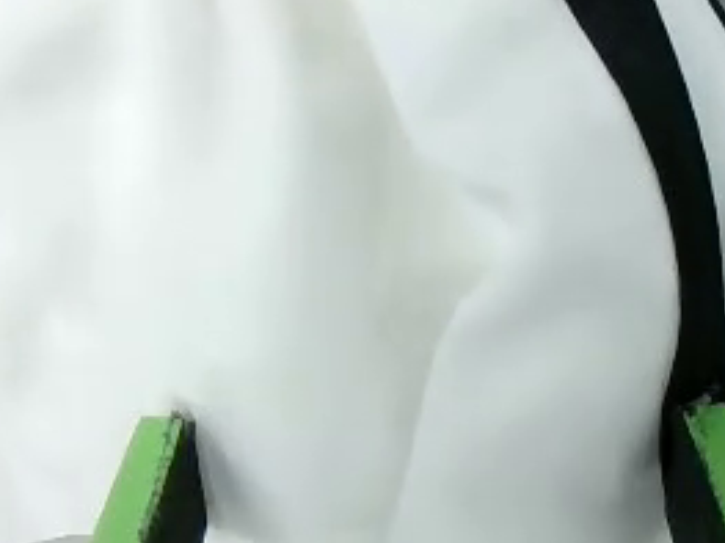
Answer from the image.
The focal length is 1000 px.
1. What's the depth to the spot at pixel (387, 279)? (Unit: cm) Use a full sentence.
The camera is separated from the spot at pixel (387, 279) by 12.9 cm.
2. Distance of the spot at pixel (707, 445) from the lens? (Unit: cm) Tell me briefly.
The spot at pixel (707, 445) sits 12.3 cm from the camera.
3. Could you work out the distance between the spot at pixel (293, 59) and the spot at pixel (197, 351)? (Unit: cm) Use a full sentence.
In the real scene, the spot at pixel (293, 59) and the spot at pixel (197, 351) are separated by 4.4 cm, point to point.
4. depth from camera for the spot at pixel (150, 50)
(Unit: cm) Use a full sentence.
The picture puts the spot at pixel (150, 50) at a depth of 12.6 cm.
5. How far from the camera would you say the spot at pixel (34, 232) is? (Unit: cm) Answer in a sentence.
The camera's distance to the spot at pixel (34, 232) comes out to 14.2 cm.
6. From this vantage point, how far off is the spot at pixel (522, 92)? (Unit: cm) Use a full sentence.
The camera depth at the spot at pixel (522, 92) is 11.5 cm.
